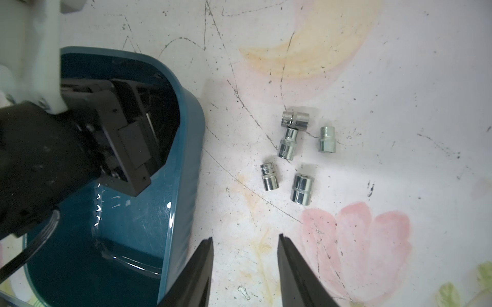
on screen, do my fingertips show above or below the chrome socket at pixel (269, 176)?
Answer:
The fingertips appear below the chrome socket at pixel (269, 176) in the camera image.
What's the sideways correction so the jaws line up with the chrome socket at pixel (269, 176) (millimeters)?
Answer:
To line the gripper up with the chrome socket at pixel (269, 176), it needs to move 25 millimeters right.
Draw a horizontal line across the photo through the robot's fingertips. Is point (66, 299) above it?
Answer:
No.
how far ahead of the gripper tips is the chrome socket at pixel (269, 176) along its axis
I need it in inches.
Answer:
The approach depth from the fingertips to the chrome socket at pixel (269, 176) is about 3.3 inches.
